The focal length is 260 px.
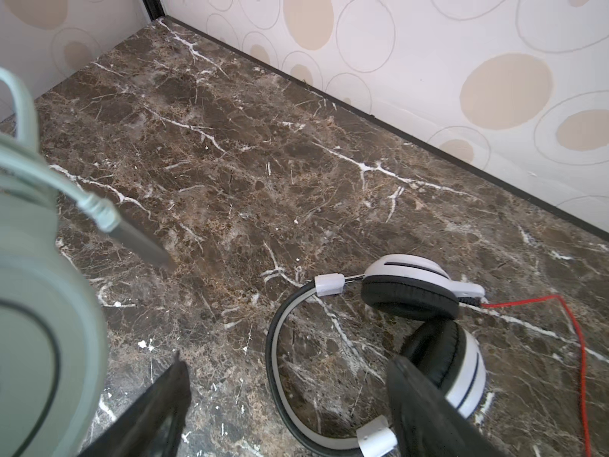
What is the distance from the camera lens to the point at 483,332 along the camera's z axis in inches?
13.40

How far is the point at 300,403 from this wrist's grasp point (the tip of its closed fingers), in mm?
245

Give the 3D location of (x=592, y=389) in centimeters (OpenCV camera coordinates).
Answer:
(33.4, 17.5, 32.2)

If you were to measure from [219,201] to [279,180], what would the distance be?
101 mm

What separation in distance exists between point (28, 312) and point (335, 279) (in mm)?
252

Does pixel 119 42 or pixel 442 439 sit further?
pixel 119 42

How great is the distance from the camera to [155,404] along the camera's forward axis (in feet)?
0.227

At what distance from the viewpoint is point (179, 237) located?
1.213 feet

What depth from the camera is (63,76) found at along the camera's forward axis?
1.767ft

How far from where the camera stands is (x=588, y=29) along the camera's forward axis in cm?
29.6

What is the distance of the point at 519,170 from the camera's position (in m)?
0.442

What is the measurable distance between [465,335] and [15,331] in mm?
306

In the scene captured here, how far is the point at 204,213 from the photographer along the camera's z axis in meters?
0.387

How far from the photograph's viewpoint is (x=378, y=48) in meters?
0.425

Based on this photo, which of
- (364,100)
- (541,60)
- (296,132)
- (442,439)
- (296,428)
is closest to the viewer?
(442,439)

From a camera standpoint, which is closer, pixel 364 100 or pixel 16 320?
pixel 16 320

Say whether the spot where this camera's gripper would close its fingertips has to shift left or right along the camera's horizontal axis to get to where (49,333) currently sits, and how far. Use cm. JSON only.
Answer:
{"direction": "left", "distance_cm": 7.8}

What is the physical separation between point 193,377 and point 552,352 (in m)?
0.438

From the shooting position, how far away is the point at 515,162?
0.437 metres

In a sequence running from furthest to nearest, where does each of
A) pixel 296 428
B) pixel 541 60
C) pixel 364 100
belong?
pixel 364 100 > pixel 541 60 > pixel 296 428

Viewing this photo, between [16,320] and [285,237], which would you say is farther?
[285,237]

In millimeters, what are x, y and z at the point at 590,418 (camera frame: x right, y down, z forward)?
(319, 199, 310)

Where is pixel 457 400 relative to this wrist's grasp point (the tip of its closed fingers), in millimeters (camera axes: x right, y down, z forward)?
(135, 86, 131)

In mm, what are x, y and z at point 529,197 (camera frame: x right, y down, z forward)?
(362, -48, 437)

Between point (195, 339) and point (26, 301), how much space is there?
269 millimetres

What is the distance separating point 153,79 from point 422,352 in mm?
632

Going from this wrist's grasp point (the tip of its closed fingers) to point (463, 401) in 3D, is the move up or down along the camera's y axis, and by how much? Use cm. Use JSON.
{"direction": "down", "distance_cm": 8.9}
